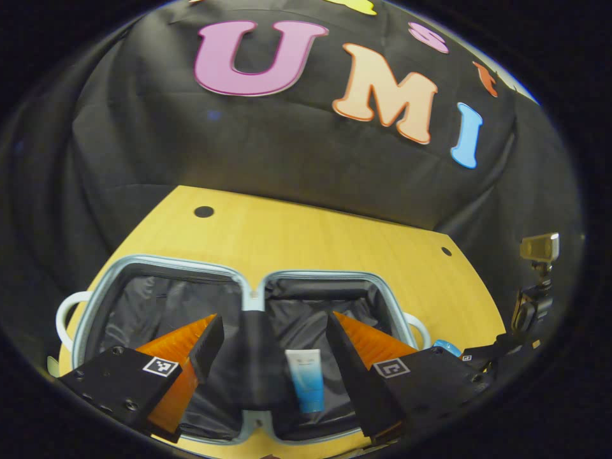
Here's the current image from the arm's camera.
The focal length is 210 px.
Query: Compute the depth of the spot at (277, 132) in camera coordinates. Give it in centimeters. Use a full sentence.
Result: In this image, the depth of the spot at (277, 132) is roughly 46.9 cm.
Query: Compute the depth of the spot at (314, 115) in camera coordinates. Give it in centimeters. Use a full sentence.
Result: In this image, the depth of the spot at (314, 115) is roughly 44.0 cm.
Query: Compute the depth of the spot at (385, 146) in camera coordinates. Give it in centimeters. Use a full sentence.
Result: In this image, the depth of the spot at (385, 146) is roughly 51.0 cm.
